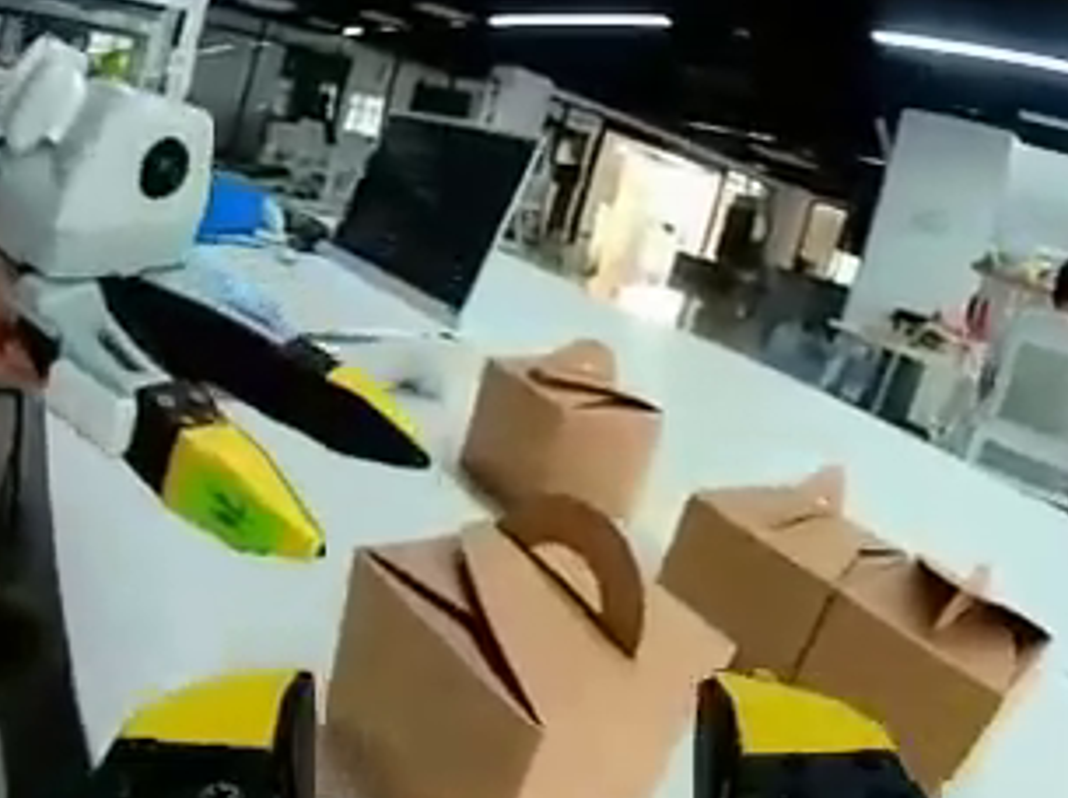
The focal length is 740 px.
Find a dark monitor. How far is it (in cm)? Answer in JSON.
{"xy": [435, 194], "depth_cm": 92.3}
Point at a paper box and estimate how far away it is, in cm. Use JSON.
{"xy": [512, 680], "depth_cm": 18.5}
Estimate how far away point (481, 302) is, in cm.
110.7
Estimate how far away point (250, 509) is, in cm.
19.0
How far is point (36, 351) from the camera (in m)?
0.208
